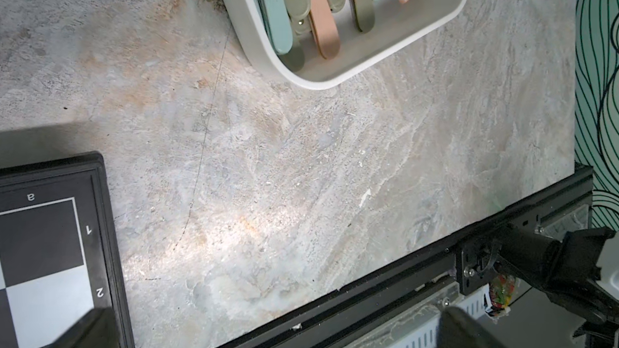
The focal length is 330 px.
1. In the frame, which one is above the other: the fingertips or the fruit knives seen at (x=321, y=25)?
the fruit knives seen at (x=321, y=25)
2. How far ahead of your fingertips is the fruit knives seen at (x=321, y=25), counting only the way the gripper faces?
24.2 cm
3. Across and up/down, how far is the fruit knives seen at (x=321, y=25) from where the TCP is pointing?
right: 4.4 cm / up: 3.8 cm
